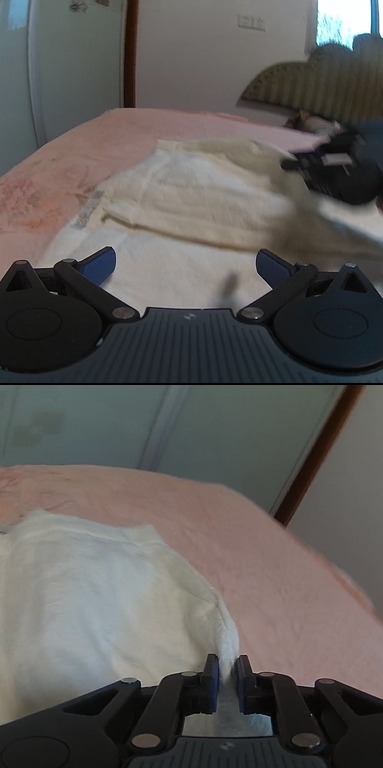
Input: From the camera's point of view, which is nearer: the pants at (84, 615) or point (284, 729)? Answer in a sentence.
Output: In the depth comparison of the pants at (84, 615) and point (284, 729), the closer one is point (284, 729).
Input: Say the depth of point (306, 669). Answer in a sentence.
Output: From the lens, point (306, 669) is about 236 millimeters away.
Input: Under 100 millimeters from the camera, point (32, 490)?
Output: no
